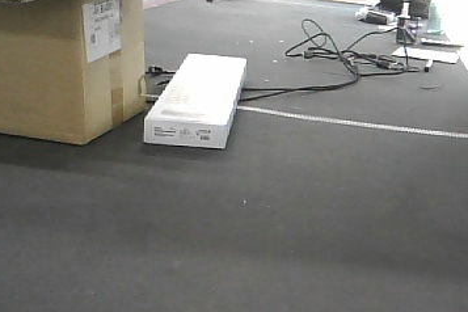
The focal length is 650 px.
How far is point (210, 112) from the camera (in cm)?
114.9
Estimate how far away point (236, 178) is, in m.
0.999
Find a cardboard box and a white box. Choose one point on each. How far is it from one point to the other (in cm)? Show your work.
Cardboard box: pixel (17, 59), depth ≈ 101.4 cm
White box: pixel (193, 114), depth ≈ 113.2 cm
Offset across the image ≈ 25.5 cm
Depth offset = 113.2 − 101.4 = 11.8 cm
Distance = √(offset across the image² + depth offset²) = √(25.5² + 11.8²) = 28.1 cm
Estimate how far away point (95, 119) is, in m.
1.078
